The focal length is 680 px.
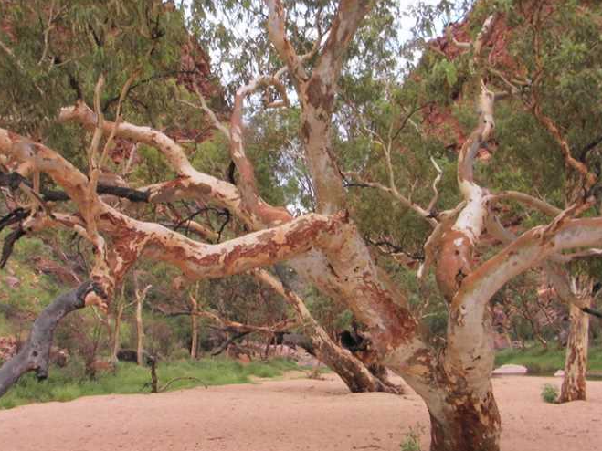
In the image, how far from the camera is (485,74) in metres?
9.34

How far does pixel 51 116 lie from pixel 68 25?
0.96m

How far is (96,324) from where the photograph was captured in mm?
22055

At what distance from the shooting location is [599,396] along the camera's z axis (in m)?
12.8

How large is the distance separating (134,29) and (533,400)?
970 centimetres

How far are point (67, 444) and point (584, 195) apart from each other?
19.2ft

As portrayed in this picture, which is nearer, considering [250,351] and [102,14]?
[102,14]

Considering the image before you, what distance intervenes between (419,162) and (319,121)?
8217mm

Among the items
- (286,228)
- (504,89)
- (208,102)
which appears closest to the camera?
(286,228)

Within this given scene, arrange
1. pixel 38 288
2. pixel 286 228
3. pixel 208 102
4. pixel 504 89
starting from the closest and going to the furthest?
pixel 286 228
pixel 504 89
pixel 208 102
pixel 38 288

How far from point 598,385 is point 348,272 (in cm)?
1189

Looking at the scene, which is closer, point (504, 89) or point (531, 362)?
point (504, 89)

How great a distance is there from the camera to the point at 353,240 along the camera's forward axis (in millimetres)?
5965

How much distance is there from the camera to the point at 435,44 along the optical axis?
35.7ft

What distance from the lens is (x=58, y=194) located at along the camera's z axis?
614 cm

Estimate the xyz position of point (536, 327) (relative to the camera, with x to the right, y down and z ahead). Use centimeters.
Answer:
(948, 411, 2798)

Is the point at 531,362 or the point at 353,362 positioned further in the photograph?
the point at 531,362

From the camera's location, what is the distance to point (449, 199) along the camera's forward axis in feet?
53.1

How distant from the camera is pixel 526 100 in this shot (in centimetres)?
894

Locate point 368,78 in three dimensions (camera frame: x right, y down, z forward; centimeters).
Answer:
(108, -236, 1102)

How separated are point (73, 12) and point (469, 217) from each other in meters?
4.17

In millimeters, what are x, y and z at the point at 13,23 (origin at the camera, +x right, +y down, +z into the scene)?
(-3004, -2113, 7030)

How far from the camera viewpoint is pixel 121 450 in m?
7.06
